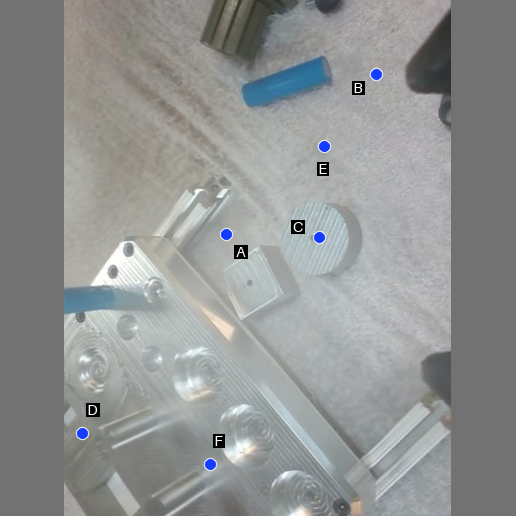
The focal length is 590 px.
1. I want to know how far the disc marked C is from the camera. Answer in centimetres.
38.8 centimeters
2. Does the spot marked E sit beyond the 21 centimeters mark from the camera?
Yes
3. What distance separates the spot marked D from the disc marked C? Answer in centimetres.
23.4 centimeters
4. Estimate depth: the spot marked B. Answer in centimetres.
39.6 centimeters
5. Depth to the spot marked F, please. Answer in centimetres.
39.8 centimeters
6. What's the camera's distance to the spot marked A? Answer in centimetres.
45.6 centimeters
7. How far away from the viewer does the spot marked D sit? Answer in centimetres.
45.3 centimeters
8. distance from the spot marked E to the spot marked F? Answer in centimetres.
23.1 centimeters
